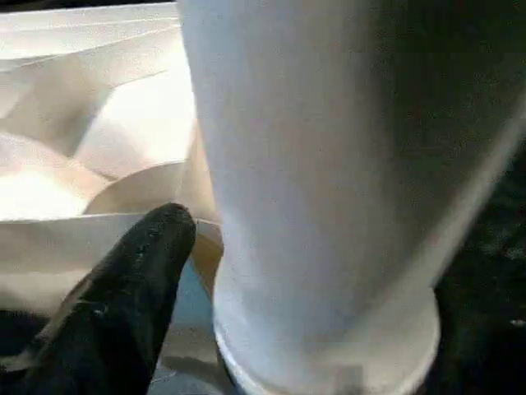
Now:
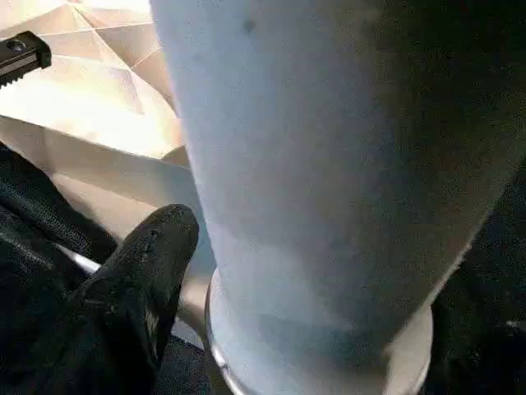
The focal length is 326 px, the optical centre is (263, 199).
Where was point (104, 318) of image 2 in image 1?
on the gripper
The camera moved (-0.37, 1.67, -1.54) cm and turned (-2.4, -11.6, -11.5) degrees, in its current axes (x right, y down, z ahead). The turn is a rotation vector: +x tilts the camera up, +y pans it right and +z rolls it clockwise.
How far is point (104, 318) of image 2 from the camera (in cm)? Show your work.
Match in image 1: it moves with the camera, so can't triangulate
Depth ≈ 7.0 cm
